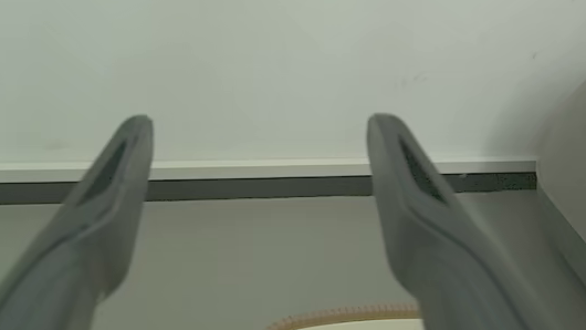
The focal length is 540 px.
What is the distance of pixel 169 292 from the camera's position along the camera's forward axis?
0.691 meters

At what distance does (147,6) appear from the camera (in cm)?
62.3

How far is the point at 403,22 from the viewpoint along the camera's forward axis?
0.717 m

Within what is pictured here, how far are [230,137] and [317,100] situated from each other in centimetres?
13.5

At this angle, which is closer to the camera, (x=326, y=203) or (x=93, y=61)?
(x=93, y=61)

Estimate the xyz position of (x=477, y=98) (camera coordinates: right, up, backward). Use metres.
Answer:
(0.275, 0.102, -0.829)

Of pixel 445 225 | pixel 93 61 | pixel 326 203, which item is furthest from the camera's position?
pixel 326 203

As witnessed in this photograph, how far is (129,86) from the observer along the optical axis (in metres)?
0.686

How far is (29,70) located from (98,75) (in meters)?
0.084

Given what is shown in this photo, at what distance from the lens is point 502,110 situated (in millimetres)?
854

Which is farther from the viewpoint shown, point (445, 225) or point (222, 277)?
point (222, 277)

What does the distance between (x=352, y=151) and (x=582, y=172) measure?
30.2 centimetres

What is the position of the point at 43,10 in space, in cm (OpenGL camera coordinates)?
(-29.0, 17.8, -59.7)

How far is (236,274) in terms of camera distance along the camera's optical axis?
729 mm

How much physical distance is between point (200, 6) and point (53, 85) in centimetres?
21.3

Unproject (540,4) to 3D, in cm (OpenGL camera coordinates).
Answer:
(34.2, 22.1, -75.0)

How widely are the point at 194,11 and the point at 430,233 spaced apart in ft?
1.977

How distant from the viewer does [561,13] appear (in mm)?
765

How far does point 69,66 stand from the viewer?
65.0 cm

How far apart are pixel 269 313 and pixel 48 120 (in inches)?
14.68

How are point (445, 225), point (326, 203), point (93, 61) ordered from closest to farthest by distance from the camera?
point (445, 225) < point (93, 61) < point (326, 203)

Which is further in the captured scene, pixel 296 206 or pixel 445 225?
pixel 296 206

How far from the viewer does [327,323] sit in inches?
20.64
